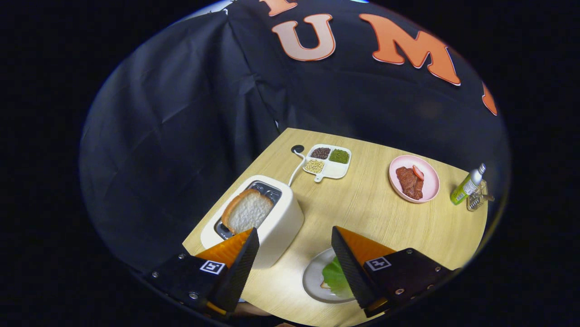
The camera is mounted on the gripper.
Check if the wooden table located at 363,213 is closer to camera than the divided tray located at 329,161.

Yes

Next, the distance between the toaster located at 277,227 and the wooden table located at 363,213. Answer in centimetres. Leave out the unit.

25.0

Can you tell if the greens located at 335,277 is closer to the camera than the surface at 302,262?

Yes

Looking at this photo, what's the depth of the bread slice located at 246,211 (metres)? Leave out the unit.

0.240

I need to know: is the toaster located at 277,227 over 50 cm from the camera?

No

